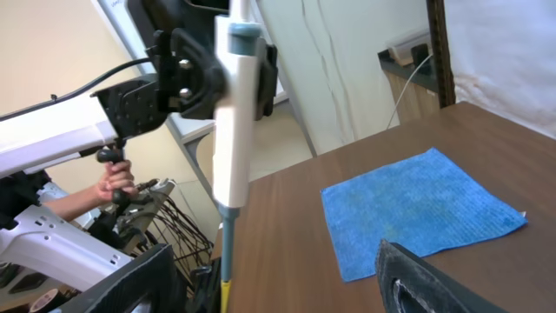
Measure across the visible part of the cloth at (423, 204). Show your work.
True span ≈ 30.5 cm
Endpoints: (330, 233), (481, 187)
Span in the image = √((481 - 330)² + (233 - 187)²) = 158 px
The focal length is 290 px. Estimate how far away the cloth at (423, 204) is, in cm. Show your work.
Depth = focal length × true span / span in the image = 290 × 30.5 / 158 = 56.0 cm
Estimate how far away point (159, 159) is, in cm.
162.3
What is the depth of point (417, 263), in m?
0.073
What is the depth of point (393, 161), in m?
0.743
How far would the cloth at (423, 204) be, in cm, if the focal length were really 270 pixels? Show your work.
Depth = focal length × true span / span in the image = 270 × 30.5 / 158 = 52.1 cm
